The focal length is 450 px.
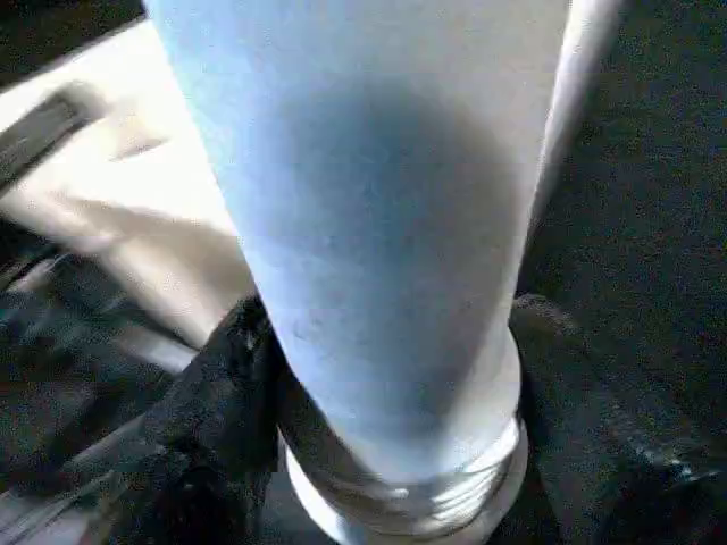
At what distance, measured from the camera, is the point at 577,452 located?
73 mm

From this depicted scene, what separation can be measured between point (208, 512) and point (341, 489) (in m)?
0.032

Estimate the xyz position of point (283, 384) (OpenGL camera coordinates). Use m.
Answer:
(-0.016, -0.021, -0.086)

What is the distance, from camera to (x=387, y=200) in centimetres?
4.7

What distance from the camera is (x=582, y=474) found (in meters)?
0.072

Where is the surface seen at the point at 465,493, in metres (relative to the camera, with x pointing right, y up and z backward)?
(0.020, -0.043, -0.089)

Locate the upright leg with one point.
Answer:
(375, 227)

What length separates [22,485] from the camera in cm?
13.7

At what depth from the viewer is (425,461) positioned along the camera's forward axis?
81 mm

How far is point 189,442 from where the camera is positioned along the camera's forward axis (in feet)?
0.204

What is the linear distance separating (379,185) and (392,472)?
0.059m

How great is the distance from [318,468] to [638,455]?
0.180ft

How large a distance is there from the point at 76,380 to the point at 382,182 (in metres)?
0.161

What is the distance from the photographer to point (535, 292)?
154 mm

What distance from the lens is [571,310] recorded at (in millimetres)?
150
